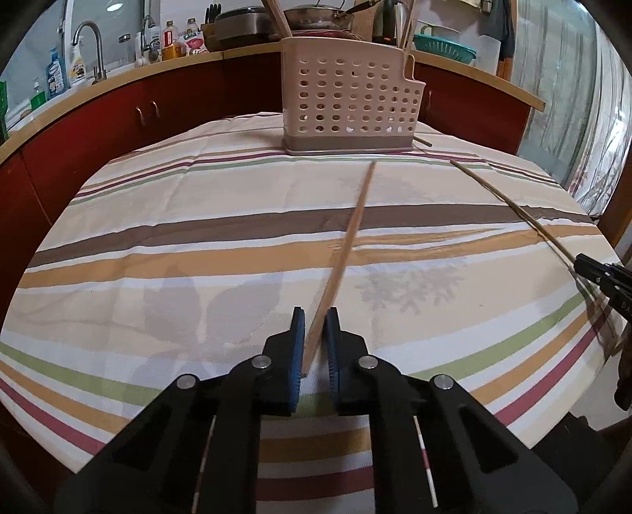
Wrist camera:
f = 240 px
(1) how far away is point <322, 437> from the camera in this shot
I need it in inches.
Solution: 3.4 in.
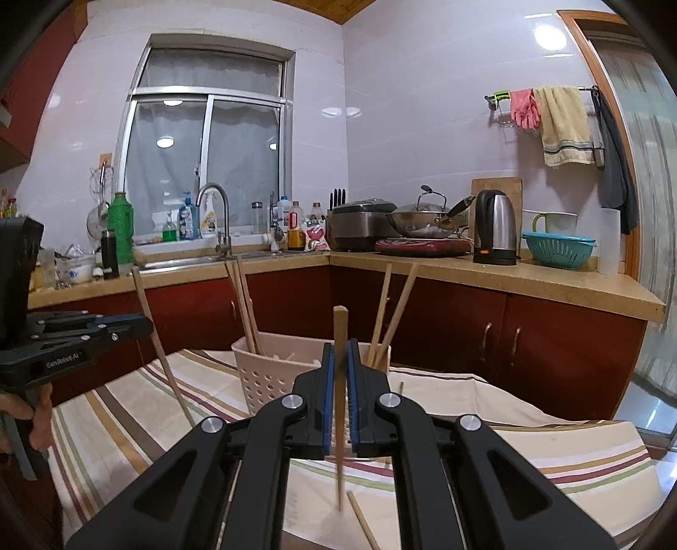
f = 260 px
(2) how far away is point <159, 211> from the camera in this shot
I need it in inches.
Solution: 48.1 in.
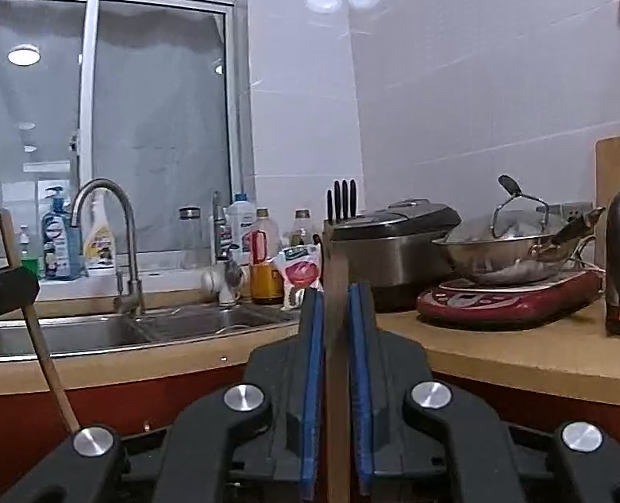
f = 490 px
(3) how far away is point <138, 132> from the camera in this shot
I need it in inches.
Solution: 60.9 in.
